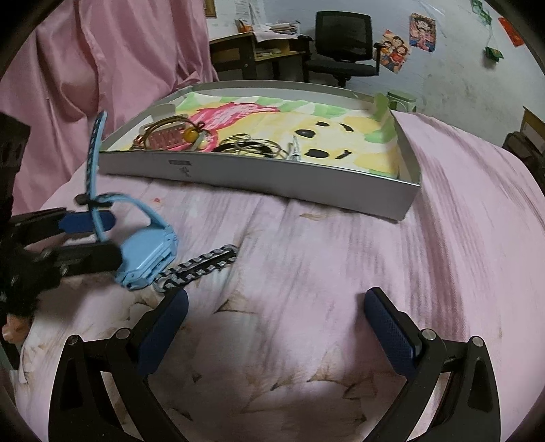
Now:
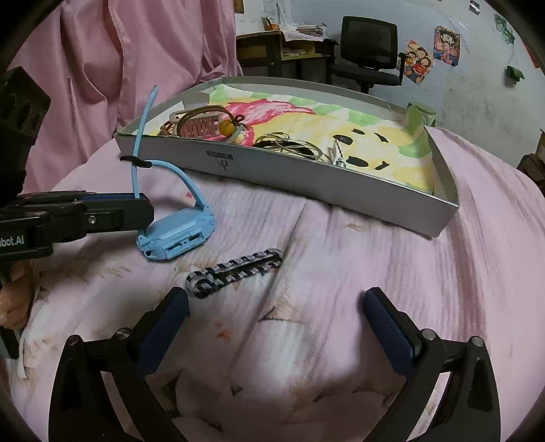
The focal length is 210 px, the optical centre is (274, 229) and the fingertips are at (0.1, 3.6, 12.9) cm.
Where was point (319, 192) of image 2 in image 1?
[274, 188]
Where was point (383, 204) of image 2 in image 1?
[341, 192]
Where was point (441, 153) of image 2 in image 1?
[406, 135]
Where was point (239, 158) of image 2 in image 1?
[197, 163]
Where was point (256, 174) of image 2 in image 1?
[214, 177]
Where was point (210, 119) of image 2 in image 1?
[175, 128]
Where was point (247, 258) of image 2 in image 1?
[204, 256]
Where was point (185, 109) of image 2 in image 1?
[153, 122]
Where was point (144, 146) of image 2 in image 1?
[116, 161]
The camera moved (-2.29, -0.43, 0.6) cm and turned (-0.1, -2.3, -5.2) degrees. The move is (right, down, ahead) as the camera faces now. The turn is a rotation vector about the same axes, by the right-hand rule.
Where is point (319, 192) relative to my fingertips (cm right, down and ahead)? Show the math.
Match in image 1: (274, 188)
Lens distortion: small
With the camera's turn undone = (274, 188) rotated by (0.1, 2.3, 5.2) degrees = (286, 188)
Parallax in x = 286 - 319 = -33 px
Pixels from centre = 286 - 274 = 12 px
Depth = (focal length · move right - pixels from centre · move ahead) / parallax = (210 · (-2.29) - 12 · 0.6) / (-33) = (-480.9 - 7.2) / (-33) = -488.1 / (-33) = 14.8 cm
Right of the camera = (x - centre x) · depth / focal length = (319 - 274) · 14.8 / 210 = 3.2 cm
Down from the camera = (y - centre y) · depth / focal length = (192 - 229) · 14.8 / 210 = -2.6 cm
Offset = (right, down, depth) - fingertips = (3.2, -2.6, 14.8) - (0.1, 3.6, 12.9) = (3.1, -6.2, 1.9) cm
Between the fingers? no
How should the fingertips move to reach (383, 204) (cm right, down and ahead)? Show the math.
Match in image 1: (341, 192)
Lens distortion: too large to triangulate
Depth ≈ 12.6 cm
Right of the camera ≈ 7.3 cm
Down from the camera ≈ -1.7 cm
Offset = (right, down, depth) - fingertips = (7.3, -1.7, 12.6) - (0.1, 3.6, 12.9) = (7.2, -5.3, -0.3) cm
Between the fingers? no
